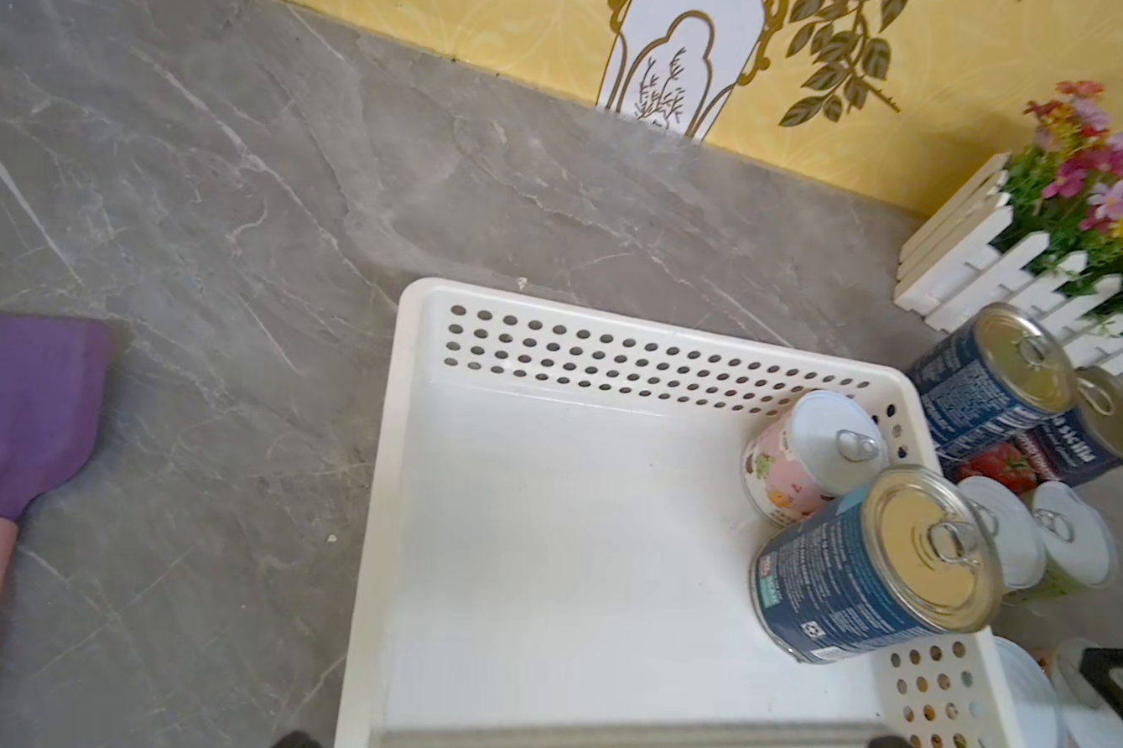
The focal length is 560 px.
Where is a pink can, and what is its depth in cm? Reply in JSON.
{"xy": [817, 454], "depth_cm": 36.6}
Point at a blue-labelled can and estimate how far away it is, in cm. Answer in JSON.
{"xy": [878, 573], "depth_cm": 28.2}
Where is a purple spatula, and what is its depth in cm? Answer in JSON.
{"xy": [12, 385], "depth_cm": 28.5}
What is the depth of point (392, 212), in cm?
42.0
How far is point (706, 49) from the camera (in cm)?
53.0
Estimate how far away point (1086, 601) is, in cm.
47.5
